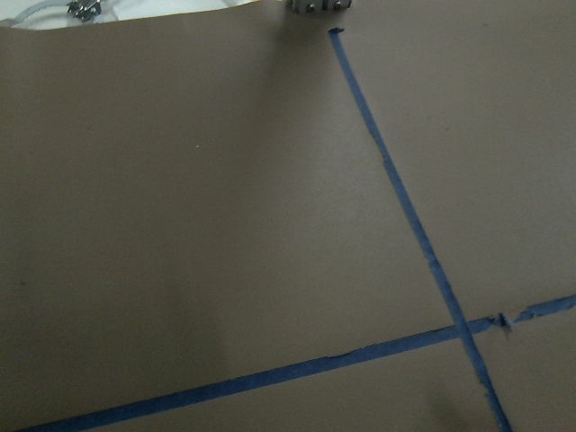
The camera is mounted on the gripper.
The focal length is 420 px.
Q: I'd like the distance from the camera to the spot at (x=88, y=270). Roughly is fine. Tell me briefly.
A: Looks like 0.33 metres.
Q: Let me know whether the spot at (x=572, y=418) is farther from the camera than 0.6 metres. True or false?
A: false
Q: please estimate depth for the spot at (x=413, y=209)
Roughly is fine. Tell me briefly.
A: The depth is 0.37 metres.
